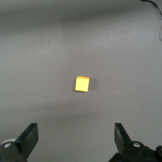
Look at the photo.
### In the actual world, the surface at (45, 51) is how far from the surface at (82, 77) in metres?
0.194 metres

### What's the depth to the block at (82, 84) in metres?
0.518 metres

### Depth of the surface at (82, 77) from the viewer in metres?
0.549 metres

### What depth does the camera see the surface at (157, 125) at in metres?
0.570 metres

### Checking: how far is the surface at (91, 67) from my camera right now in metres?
0.556 metres

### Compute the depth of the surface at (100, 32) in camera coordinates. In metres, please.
0.532 metres

